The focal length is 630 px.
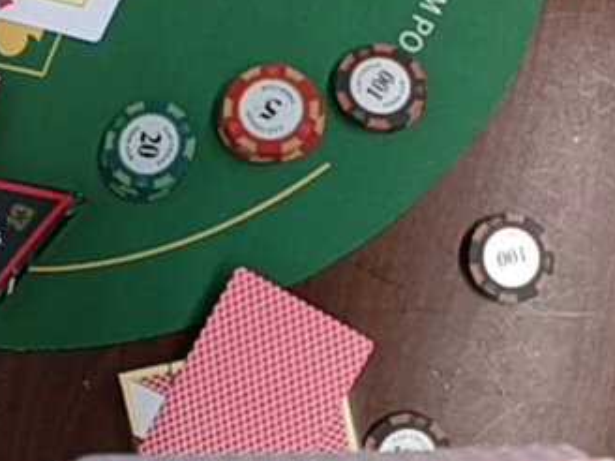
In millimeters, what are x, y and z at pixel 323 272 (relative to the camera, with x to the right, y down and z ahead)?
(7, 18, 272)

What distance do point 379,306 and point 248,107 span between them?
10.2 cm

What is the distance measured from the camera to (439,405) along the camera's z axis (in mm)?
265

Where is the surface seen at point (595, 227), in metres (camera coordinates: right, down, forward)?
(0.134, -0.004, 0.275)

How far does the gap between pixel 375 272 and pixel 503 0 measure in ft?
0.483

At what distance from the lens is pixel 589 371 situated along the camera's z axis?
0.876 feet

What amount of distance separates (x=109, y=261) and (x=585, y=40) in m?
0.250

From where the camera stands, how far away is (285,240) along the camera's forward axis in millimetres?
271

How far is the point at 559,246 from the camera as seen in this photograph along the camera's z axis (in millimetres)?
274

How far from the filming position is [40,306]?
267mm

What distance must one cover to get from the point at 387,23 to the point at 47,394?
0.755ft

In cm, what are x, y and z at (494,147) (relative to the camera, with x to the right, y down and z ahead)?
(8.4, -3.9, 27.9)

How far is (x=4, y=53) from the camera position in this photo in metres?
0.281

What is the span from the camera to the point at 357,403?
0.869ft

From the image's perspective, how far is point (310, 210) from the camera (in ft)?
0.894

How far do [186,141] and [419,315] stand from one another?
0.411 feet

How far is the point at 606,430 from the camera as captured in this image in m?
0.264

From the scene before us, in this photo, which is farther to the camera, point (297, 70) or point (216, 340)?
point (297, 70)

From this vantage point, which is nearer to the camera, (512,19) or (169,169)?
(169,169)

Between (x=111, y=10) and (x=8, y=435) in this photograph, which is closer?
(x=8, y=435)

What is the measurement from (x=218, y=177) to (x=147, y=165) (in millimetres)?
31
